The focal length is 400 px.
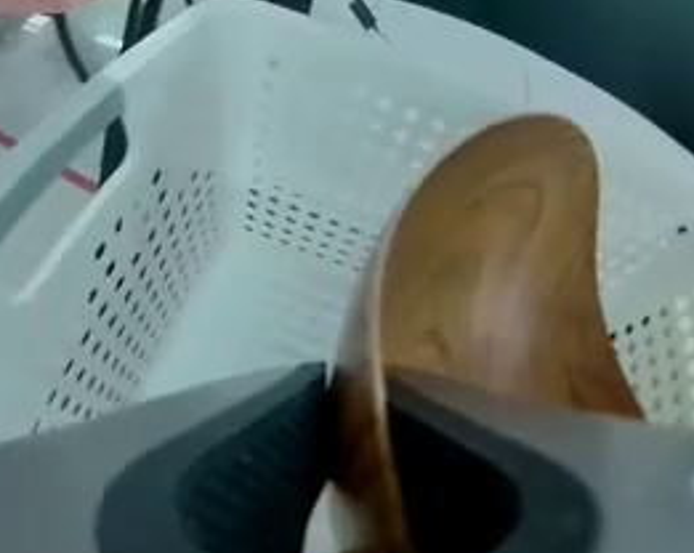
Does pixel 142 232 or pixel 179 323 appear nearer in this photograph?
pixel 142 232

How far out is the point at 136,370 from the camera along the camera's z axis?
0.248m

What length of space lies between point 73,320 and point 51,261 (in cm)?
3.7

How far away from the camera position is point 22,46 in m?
0.840

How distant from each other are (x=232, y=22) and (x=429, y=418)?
0.189 m

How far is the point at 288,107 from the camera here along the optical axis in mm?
212

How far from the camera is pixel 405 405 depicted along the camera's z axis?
0.091 metres

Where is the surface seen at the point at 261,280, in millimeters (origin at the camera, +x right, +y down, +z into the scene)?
(-68, 5, 325)

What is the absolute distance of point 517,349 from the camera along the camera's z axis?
0.189m

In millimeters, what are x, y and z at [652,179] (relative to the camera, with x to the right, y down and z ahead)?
(176, -46, 195)

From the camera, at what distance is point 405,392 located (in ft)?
0.306

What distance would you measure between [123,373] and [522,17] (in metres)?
0.329

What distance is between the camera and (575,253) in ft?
0.620

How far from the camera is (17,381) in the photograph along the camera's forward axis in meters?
0.130

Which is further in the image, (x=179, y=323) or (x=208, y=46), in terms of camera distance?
(x=179, y=323)

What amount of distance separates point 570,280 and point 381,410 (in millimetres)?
148

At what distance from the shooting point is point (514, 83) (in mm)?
1343

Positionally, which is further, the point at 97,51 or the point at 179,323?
the point at 97,51

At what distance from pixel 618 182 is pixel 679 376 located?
13.3 centimetres

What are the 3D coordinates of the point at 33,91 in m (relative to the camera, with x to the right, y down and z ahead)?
(-0.827, -0.435, 0.796)

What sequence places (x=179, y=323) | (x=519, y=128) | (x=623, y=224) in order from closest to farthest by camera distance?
(x=519, y=128) → (x=623, y=224) → (x=179, y=323)

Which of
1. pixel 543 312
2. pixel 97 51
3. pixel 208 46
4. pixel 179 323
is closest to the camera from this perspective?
pixel 208 46

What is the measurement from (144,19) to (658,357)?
404 millimetres
